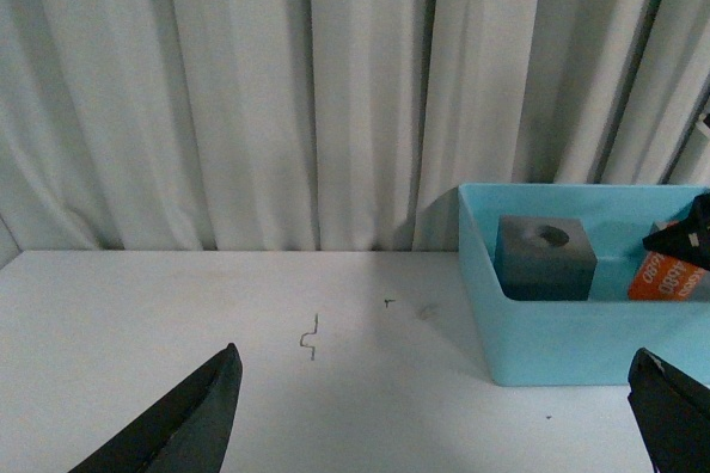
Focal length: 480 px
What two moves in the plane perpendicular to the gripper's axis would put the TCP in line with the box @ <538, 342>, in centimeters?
Move 12.1 centimeters right and 19.2 centimeters down.
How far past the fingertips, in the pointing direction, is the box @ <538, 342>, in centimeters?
22.8 centimeters along the approach axis.
